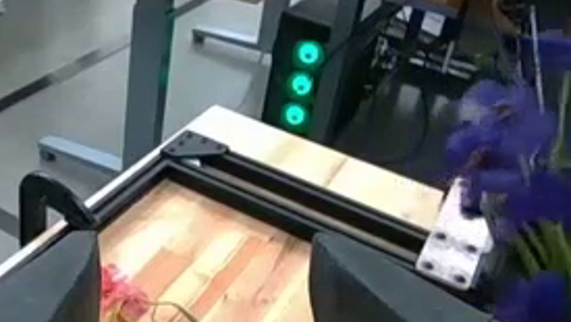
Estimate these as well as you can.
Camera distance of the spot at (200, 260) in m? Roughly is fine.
It's roughly 0.7 m from the lens.
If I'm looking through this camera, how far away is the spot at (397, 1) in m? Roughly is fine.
Around 1.6 m.
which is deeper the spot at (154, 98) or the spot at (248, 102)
The spot at (248, 102) sits farther back.
